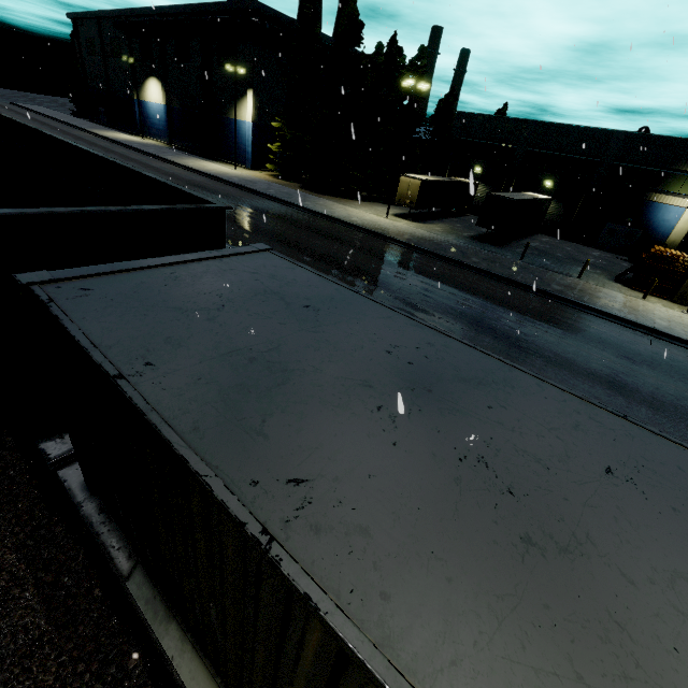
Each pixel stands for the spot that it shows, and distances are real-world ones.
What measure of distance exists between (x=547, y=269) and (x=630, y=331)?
9090 millimetres

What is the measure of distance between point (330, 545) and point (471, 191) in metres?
1.57

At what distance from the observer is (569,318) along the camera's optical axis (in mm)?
16672

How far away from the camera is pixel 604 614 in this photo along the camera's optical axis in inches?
52.8

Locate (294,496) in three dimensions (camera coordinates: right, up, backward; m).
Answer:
(-0.23, -0.69, -1.56)

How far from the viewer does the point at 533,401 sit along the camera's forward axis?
250 centimetres

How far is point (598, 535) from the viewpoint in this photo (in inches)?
64.4

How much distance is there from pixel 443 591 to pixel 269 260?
12.0 ft

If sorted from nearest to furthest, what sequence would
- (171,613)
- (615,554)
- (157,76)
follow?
(615,554) → (171,613) → (157,76)

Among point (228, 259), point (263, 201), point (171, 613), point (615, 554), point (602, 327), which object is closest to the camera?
point (615, 554)

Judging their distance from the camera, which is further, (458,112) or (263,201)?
(458,112)

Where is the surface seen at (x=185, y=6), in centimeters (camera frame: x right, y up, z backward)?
(-1910, 4060, -4144)

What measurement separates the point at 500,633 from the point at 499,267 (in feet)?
76.9

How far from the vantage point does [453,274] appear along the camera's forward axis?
19797mm

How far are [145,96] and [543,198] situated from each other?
60.3 m

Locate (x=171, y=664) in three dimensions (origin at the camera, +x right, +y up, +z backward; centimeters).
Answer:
(-147, -273, -293)

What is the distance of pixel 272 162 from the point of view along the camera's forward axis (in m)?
46.3

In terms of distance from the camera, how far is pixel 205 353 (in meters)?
2.36

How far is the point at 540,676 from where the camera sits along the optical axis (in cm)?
114

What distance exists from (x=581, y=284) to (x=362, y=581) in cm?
2547

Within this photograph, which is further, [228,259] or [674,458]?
[228,259]

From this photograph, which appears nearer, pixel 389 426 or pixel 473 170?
pixel 389 426

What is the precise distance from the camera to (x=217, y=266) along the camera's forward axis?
3.72 m
